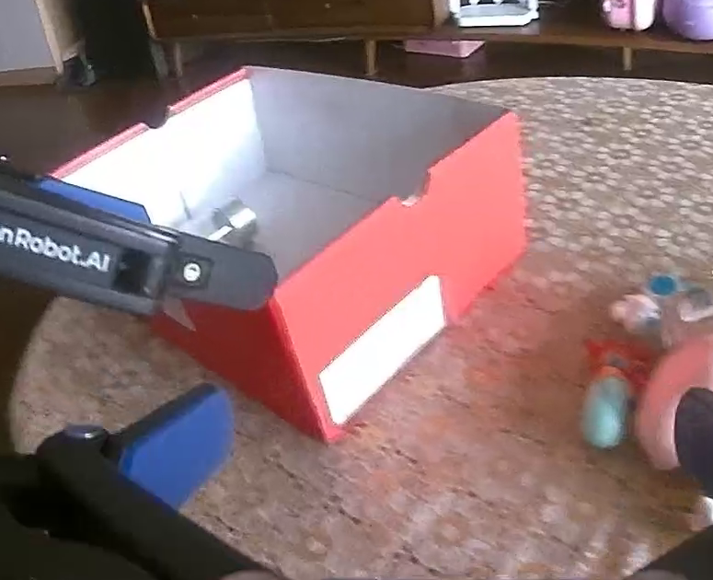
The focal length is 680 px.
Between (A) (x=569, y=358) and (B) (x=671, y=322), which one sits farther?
(A) (x=569, y=358)

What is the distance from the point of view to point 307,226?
1.835ft

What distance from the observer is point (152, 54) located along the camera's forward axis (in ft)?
8.218

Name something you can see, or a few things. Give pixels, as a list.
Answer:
- pink heart-shaped toy (702, 376)

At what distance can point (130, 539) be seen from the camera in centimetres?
7.1

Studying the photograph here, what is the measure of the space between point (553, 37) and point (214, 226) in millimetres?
1521

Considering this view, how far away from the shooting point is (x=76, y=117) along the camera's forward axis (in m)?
2.467

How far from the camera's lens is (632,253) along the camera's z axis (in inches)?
17.80

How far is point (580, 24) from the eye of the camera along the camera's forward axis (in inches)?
68.86

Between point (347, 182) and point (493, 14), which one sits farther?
point (493, 14)

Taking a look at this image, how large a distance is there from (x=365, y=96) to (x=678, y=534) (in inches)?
14.84

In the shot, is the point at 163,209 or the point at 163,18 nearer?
the point at 163,209

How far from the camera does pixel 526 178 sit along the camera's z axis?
55.7cm

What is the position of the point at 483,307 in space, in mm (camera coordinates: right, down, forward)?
(83, 12, 444)

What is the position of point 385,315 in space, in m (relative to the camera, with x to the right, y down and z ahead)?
(0.016, 0.014, 0.381)

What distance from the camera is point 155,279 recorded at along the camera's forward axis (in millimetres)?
167

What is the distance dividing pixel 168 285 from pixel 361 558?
0.661 feet

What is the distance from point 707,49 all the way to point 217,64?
1.783 metres
